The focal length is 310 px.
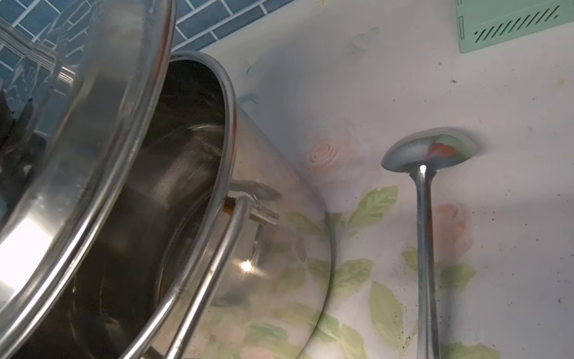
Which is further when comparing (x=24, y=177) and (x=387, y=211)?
(x=387, y=211)

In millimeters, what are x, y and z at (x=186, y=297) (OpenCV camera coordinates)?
(-49, 54, 144)

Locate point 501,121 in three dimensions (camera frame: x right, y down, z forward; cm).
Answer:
(18.4, -4.5, 28.2)

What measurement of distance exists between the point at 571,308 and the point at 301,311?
176mm

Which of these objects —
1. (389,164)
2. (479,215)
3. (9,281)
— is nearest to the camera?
(9,281)

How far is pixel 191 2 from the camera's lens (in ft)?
2.041

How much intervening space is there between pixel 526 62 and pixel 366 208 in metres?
0.183

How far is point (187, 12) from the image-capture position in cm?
63.9

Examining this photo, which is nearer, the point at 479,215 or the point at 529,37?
the point at 479,215

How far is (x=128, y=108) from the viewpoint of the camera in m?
0.144

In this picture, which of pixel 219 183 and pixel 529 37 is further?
pixel 529 37

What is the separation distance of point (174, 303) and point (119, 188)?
0.184ft

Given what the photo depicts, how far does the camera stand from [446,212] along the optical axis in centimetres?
26.7

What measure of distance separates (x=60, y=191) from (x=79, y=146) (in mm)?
21

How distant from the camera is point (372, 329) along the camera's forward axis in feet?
0.826

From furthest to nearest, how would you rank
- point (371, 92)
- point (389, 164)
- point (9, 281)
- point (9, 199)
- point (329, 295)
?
point (371, 92) > point (389, 164) > point (329, 295) > point (9, 199) > point (9, 281)

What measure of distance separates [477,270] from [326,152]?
0.183 m

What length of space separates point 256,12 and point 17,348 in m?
0.628

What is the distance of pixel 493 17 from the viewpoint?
30.2 cm

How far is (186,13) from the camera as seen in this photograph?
642mm

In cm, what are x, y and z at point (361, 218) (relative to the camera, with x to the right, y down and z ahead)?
(7.2, 3.6, 30.2)

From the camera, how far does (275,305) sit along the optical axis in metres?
0.217

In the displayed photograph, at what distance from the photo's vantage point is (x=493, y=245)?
240mm
